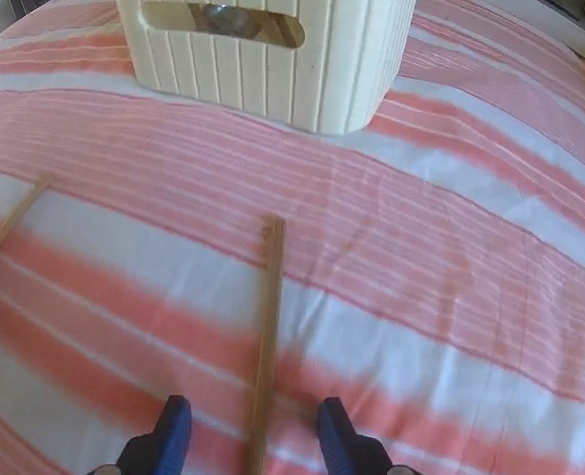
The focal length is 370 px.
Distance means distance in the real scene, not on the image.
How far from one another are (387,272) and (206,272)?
0.074 m

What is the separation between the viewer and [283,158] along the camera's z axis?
0.593ft

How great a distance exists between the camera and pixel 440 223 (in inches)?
6.57

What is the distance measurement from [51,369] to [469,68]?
351 millimetres

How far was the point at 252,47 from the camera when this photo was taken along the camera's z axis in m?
0.163

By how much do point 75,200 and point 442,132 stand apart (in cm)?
20.9

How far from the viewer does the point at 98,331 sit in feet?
0.410

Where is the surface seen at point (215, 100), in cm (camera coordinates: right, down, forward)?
(-4.3, -8.2, 20.1)

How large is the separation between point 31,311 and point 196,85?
151mm

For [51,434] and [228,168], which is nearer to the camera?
[51,434]

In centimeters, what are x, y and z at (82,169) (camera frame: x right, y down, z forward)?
(-11.1, -4.2, 17.2)

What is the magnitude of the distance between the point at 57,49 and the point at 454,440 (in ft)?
1.343

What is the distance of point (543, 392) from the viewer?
0.406 feet

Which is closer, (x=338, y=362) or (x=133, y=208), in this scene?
(x=338, y=362)

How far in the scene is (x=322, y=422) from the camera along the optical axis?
0.105 m

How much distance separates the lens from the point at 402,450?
110mm

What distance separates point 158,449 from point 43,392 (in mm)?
70

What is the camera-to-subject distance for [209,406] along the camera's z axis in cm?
11.4

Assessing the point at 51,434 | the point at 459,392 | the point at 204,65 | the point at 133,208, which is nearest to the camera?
the point at 51,434

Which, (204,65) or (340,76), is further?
(204,65)

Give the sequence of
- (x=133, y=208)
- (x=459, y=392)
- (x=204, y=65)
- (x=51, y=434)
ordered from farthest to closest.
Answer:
(x=204, y=65) > (x=133, y=208) > (x=459, y=392) > (x=51, y=434)

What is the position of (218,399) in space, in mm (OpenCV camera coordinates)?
(-25, 56, 116)

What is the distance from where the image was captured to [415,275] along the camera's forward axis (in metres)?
0.150
